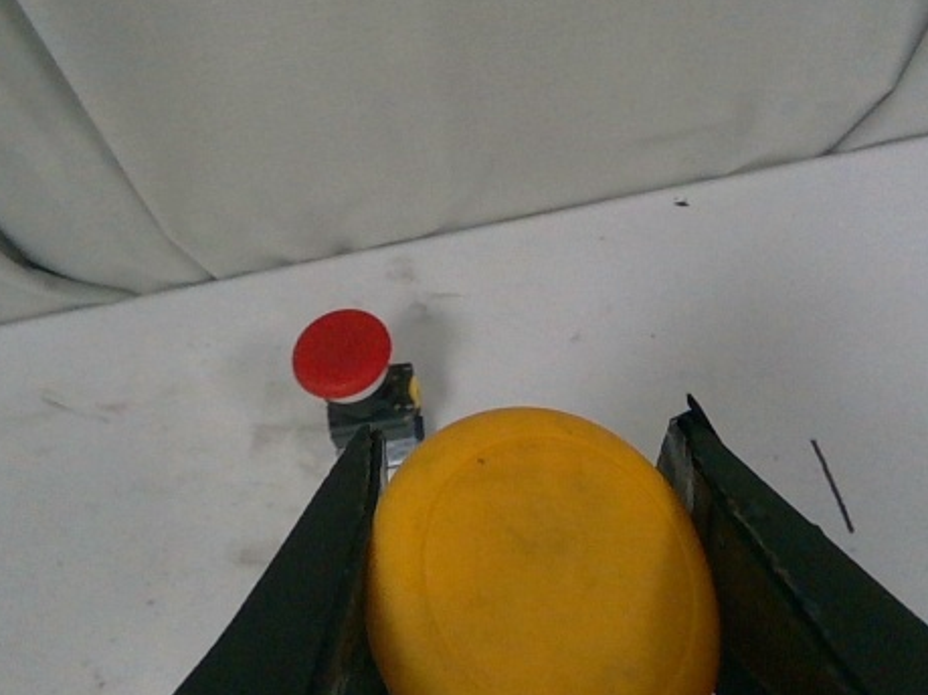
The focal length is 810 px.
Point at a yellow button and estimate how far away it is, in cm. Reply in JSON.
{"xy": [540, 590], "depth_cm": 7.7}
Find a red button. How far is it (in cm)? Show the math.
Pixel: (342, 348)
Edge pixels: (294, 354), (391, 354)
Size in pixels = 391 − 294 = 97 px
Physical size ≈ 3.7 cm
Depth = focal length × physical size ÷ size in pixels = 810 × 3.7 ÷ 97 = 30.9 cm
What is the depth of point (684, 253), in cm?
38.5
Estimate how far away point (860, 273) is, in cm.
36.1
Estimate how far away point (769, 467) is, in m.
0.315
